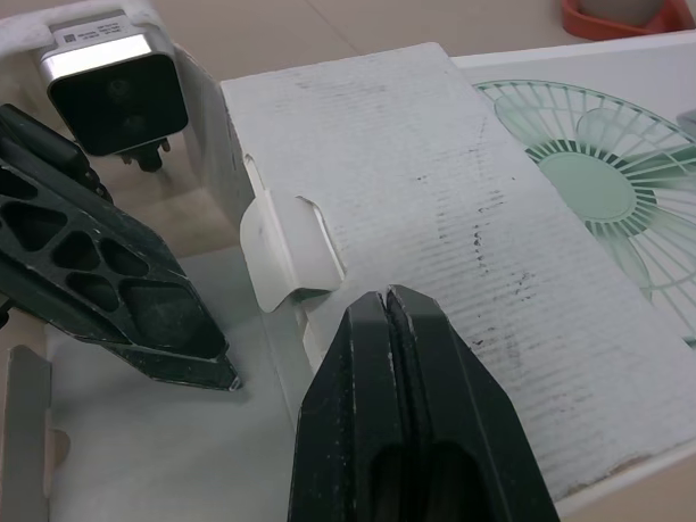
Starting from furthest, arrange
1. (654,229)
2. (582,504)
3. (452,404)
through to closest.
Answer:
(654,229)
(582,504)
(452,404)

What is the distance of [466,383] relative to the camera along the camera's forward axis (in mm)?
67

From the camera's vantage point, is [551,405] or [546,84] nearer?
[551,405]

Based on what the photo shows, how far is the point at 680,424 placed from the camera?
95 mm

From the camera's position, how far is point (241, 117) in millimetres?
142

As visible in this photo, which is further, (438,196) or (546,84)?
(546,84)

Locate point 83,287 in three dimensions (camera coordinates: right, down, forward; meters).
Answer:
(-0.055, 0.005, 0.093)

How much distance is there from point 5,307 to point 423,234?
111mm

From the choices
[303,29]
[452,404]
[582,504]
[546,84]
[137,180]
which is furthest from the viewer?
[303,29]

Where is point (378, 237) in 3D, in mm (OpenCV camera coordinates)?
(8, -6, 120)

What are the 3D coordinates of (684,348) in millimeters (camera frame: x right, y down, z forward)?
(80, 21, 107)

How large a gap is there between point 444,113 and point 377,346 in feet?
0.356

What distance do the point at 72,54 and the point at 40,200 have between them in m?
0.070

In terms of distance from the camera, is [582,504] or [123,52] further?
[123,52]

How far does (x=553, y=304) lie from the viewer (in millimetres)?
111

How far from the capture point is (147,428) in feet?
0.521

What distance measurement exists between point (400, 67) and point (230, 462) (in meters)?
0.153

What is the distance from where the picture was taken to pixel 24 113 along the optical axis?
0.139 meters

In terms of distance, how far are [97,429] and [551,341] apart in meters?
0.151

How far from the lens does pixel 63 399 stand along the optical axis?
162mm

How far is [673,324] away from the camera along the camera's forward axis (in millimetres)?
111

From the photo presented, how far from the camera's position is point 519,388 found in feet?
0.316

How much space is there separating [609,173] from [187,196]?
185 mm
